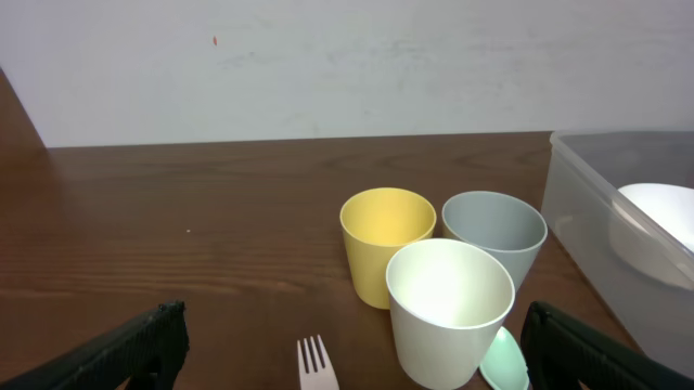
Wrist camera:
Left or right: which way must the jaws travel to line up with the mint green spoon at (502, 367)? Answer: Right.
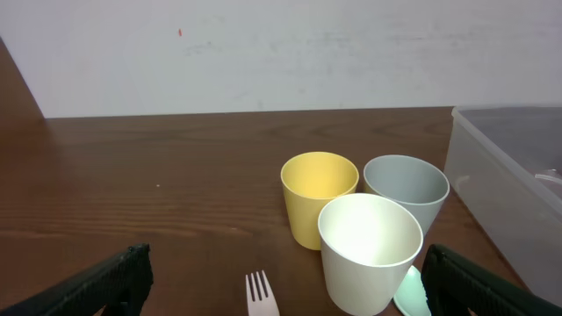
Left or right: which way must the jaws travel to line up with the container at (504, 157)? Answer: Right.
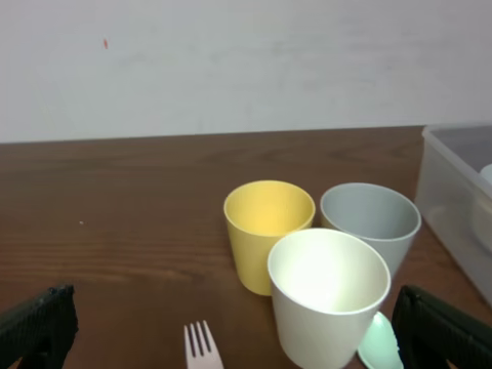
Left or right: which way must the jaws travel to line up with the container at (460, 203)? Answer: Right.
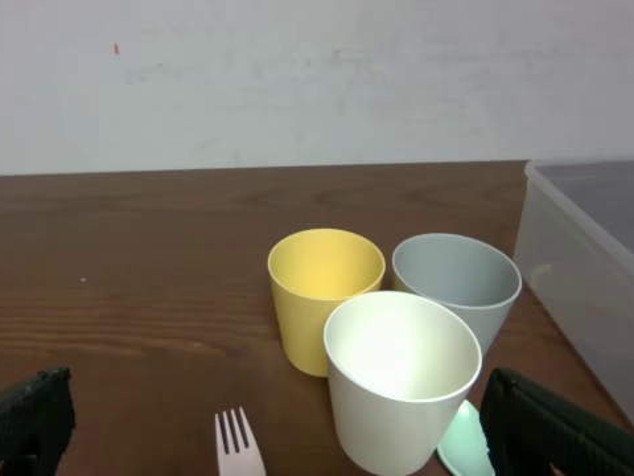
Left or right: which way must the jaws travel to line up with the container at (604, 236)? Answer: Right.
